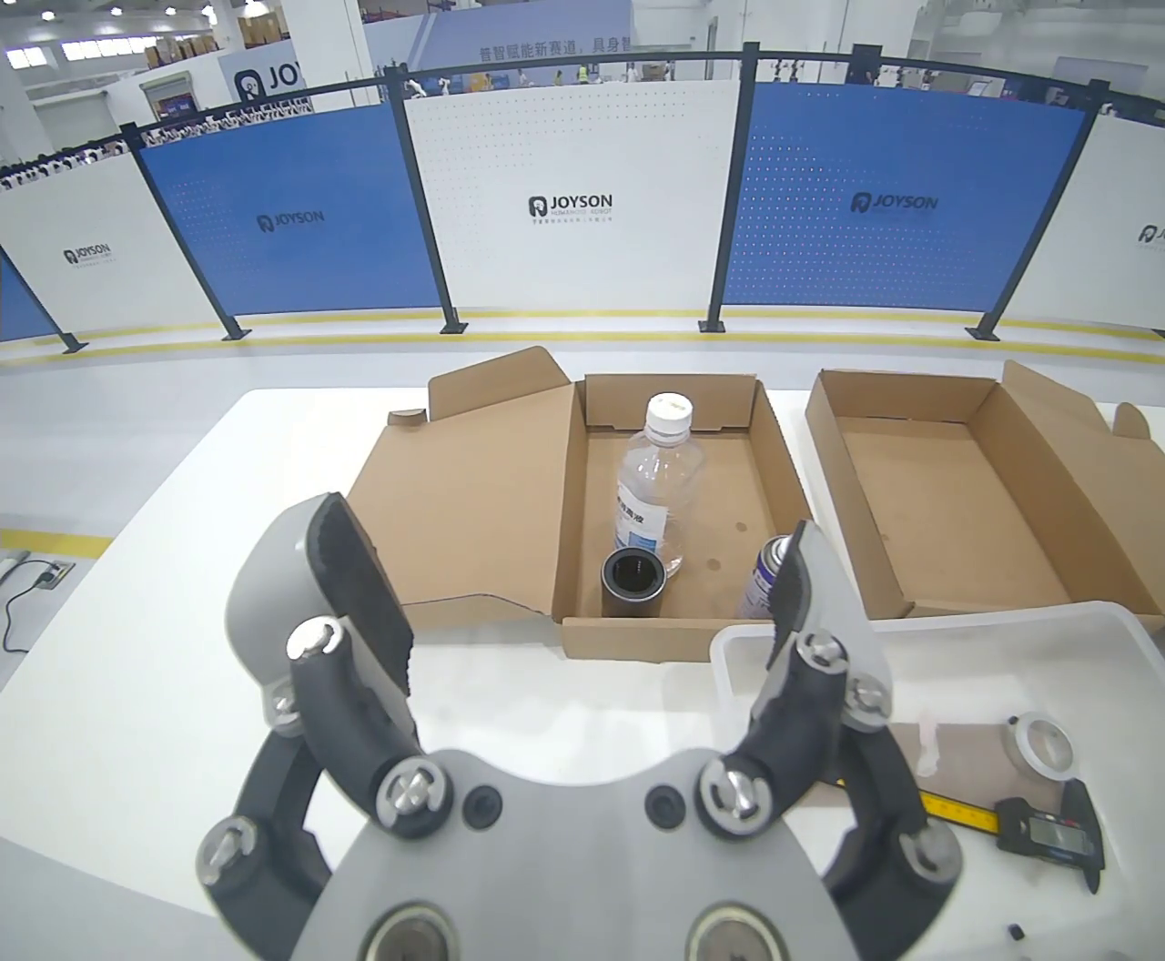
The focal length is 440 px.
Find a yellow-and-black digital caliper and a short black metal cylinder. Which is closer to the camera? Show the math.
Yellow-and-black digital caliper: pixel (1020, 823), depth ~ 25.1 cm
Short black metal cylinder: pixel (632, 581), depth ~ 35.4 cm
Depths: 25.1 < 35.4
Closer to the camera: yellow-and-black digital caliper
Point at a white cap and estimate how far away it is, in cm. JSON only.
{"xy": [669, 415], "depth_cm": 28.6}
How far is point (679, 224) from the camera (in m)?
2.047
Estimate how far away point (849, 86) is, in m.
1.591
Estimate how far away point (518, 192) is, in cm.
202.4
